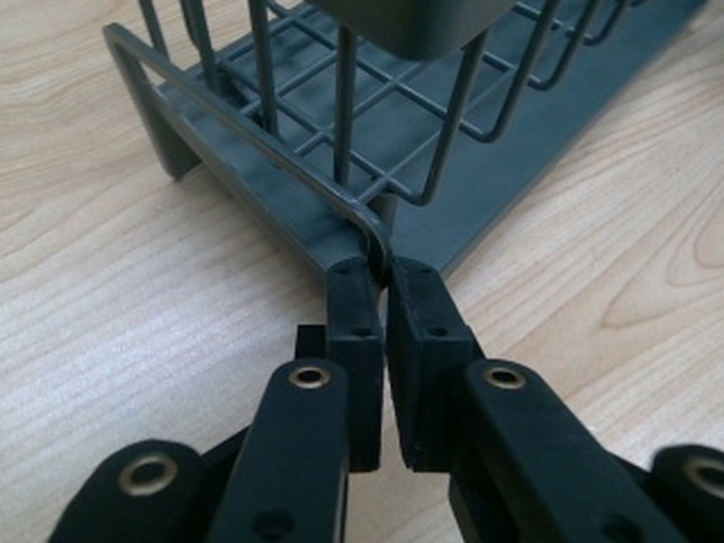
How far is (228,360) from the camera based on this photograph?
14.3 centimetres

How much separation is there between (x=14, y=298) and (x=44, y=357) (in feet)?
0.074

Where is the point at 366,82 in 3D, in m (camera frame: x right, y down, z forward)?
(0.001, -0.065, 0.169)

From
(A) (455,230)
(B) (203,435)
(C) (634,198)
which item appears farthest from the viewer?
(C) (634,198)

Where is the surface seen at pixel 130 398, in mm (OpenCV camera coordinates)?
(-65, 36, 134)

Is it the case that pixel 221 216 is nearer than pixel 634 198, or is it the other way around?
pixel 221 216

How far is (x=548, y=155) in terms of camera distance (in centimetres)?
17.7

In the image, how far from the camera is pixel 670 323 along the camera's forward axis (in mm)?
163

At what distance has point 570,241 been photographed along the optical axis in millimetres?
174

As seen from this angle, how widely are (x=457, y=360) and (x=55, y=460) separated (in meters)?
0.113

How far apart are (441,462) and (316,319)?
0.078m

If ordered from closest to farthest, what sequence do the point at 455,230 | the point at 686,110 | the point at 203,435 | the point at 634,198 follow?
the point at 203,435
the point at 455,230
the point at 634,198
the point at 686,110

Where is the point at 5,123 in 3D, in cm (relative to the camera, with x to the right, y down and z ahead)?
(-13.0, -5.4, 17.1)

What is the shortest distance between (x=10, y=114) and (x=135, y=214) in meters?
0.068

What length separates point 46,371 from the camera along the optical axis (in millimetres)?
134

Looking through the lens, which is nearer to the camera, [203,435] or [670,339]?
[203,435]

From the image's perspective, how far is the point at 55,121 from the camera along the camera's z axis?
17.4 centimetres

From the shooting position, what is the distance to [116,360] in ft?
0.454

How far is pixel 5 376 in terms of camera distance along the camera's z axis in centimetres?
13.2

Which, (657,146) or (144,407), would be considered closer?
(144,407)

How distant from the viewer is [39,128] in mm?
172

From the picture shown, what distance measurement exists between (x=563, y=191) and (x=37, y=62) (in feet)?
0.686

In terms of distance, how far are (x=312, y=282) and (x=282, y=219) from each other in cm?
3.9
